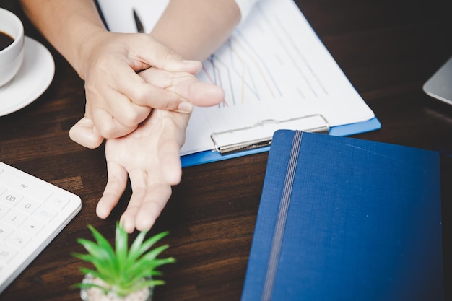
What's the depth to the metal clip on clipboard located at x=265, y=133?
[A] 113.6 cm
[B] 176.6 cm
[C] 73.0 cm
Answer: C
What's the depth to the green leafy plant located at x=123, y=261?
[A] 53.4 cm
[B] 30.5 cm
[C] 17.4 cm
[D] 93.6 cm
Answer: A
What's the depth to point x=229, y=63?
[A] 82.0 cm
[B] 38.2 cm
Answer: A
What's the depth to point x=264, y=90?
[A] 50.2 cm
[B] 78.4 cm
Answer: B
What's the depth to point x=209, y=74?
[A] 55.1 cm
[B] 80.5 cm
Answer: B
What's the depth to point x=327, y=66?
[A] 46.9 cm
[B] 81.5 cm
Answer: B
